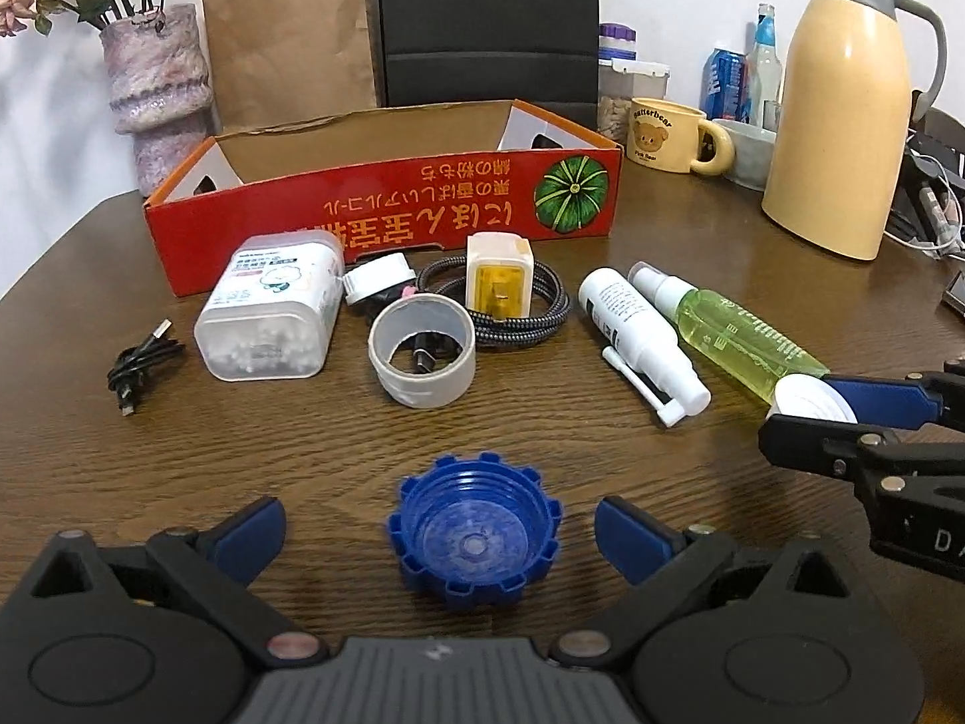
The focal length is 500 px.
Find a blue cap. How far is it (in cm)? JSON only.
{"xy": [475, 527], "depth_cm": 16.0}
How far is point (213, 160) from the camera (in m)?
0.42
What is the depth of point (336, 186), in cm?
29.4
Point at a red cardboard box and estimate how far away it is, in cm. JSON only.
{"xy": [427, 176], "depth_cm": 30.4}
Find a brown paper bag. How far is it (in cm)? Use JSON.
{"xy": [286, 31], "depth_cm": 47.9}
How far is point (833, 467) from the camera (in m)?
0.13
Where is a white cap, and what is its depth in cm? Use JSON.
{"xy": [663, 289], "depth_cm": 25.7}
